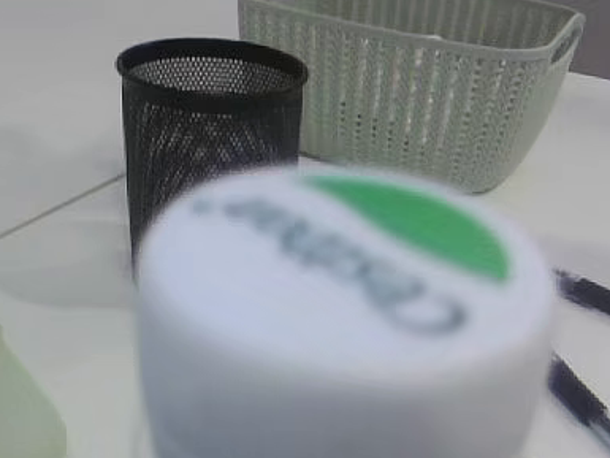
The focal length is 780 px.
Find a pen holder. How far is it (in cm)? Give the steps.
Position in the image: (208, 124)
Edges: (126, 153), (298, 139)
Apparent size = √((298 − 126)² + (153 − 139)²) = 173 px
Actual size ≈ 7.6 cm
Distance = focal length × actual size ÷ apparent size = 780 × 7.6 ÷ 173 = 34.3 cm
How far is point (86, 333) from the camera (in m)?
0.35
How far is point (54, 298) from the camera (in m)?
0.37
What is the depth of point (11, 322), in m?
0.35
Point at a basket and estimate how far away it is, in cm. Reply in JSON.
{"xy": [422, 68], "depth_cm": 45.5}
